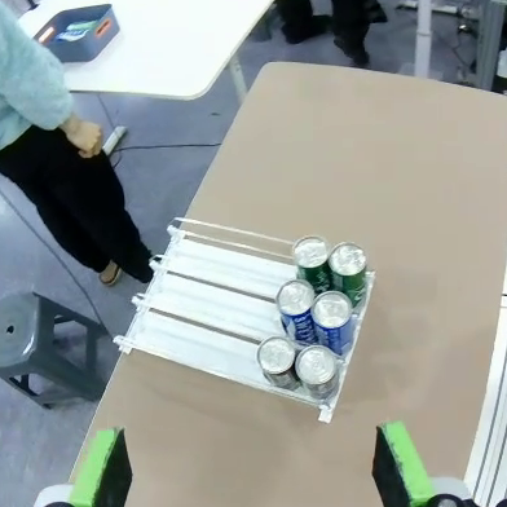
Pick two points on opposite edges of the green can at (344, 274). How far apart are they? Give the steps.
True size ~ 4.6 cm
Edges: (331, 274), (365, 274)
Size in pixels = 365 - 331 = 34 px
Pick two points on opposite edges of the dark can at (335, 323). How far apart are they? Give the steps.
True size ~ 4.8 cm
Edges: (314, 325), (351, 322)
Size in pixels = sqrt((351 - 314)**2 + (325 - 322)**2) = 37 px
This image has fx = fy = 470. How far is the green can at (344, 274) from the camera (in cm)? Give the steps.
Depth = focal length * true size / size in pixels = 470 * 4.6 / 34 = 63.6 cm
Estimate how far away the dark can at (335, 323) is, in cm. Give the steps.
Depth = focal length * true size / size in pixels = 470 * 4.8 / 37 = 61.0 cm
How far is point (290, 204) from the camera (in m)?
0.85
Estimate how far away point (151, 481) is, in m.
0.68
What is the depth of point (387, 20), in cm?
239.7
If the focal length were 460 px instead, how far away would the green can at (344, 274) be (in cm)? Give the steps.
Depth = focal length * true size / size in pixels = 460 * 4.6 / 34 = 62.2 cm
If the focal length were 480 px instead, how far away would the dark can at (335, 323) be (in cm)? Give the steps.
Depth = focal length * true size / size in pixels = 480 * 4.8 / 37 = 62.3 cm
